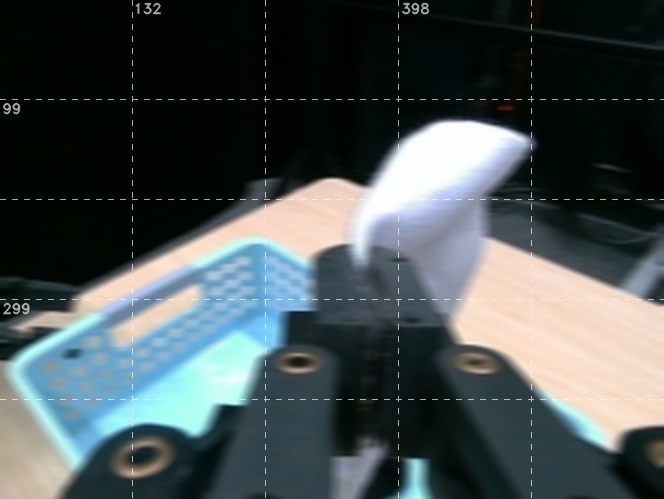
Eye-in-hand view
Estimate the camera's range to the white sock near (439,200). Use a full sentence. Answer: In this image, the depth of the white sock near (439,200) is roughly 0.119 m.
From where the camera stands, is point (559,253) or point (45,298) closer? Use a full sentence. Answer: Measured from the camera, the closer of point (559,253) and point (45,298) is point (45,298).
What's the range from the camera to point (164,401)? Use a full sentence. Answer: In this image, the depth of point (164,401) is roughly 0.370 m.
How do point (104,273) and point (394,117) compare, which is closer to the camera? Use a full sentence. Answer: Between point (104,273) and point (394,117), the one that comes first in depth is point (104,273).
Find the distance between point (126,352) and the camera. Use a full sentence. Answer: Point (126,352) lies at roughly 0.354 m from the camera.
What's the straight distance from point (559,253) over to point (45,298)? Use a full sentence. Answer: The distance of point (559,253) from point (45,298) is about 1.666 m.
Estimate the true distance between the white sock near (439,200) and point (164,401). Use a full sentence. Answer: Going straight from the white sock near (439,200) to point (164,401) covers 0.323 m.
